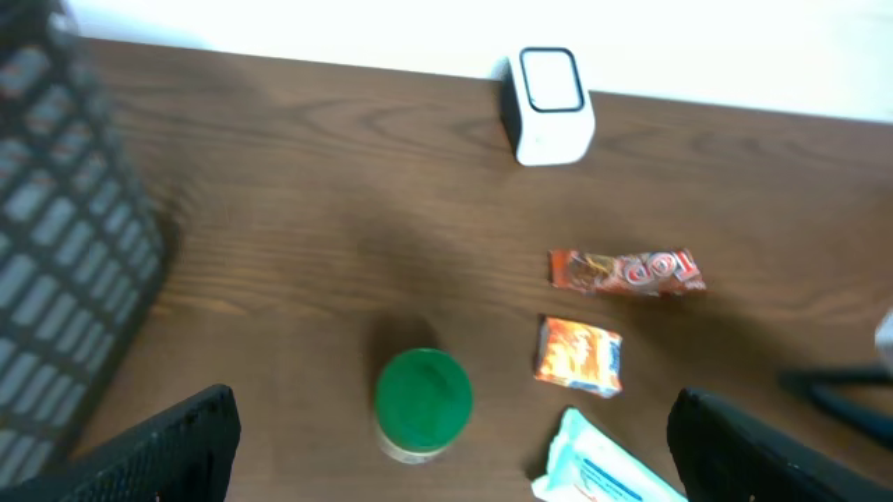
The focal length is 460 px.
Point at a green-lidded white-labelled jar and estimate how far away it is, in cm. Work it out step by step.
Pixel: (423, 389)
Edges: (374, 406), (472, 406)
Span in pixels = 472 − 374 = 98 px
Physical span ≈ 6.4 cm
Depth = focal length × physical span ÷ span in pixels = 460 × 6.4 ÷ 98 = 30.0 cm
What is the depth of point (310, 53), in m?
0.56
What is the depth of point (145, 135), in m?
0.47
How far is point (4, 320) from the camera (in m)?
0.22
